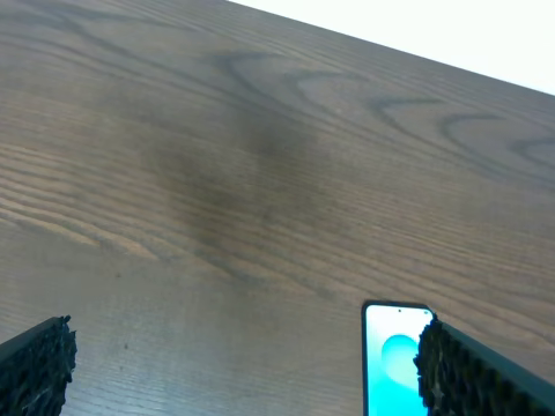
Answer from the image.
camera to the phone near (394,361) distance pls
37.1 cm
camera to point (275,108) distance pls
44.8 cm
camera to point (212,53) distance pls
45.4 cm
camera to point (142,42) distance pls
43.9 cm
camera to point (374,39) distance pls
51.7 cm
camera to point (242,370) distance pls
34.4 cm
